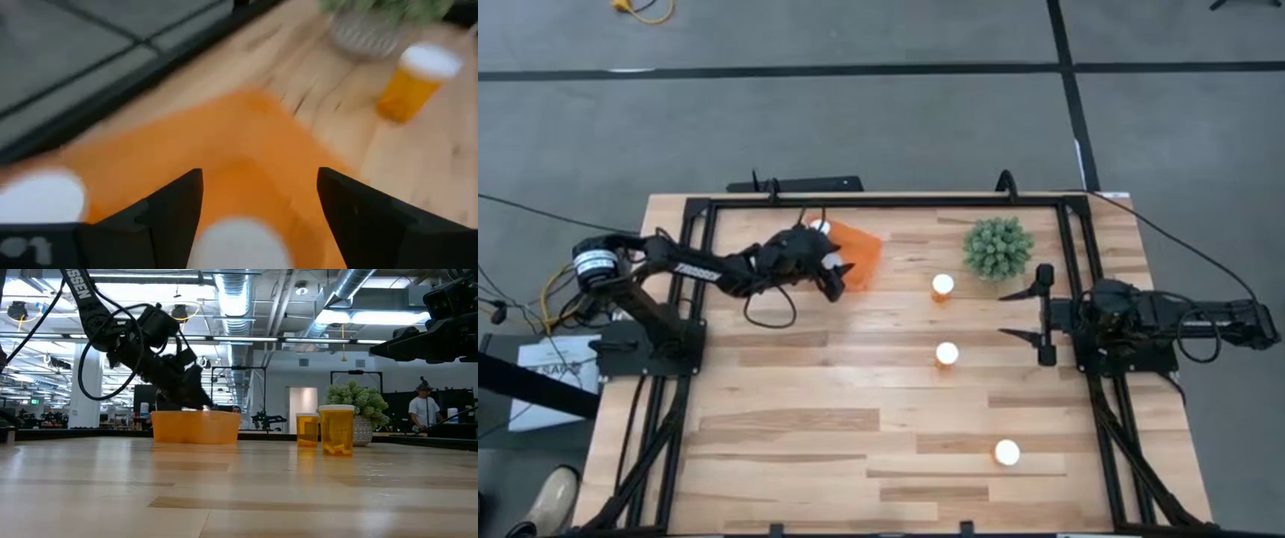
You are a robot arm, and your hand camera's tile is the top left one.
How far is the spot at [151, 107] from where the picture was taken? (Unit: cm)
From where the picture was taken, the spot at [151, 107] is about 25.4 cm away.
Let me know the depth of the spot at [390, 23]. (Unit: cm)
The range from the camera to the spot at [390, 23] is 27.0 cm.
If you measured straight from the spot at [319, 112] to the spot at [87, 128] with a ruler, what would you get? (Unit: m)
The distance of the spot at [319, 112] from the spot at [87, 128] is about 0.235 m.
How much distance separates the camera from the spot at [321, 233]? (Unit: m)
The camera is separated from the spot at [321, 233] by 0.177 m.
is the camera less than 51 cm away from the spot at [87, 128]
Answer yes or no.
yes
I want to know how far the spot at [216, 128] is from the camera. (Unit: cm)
The z-distance from the camera to the spot at [216, 128] is 23.7 cm.
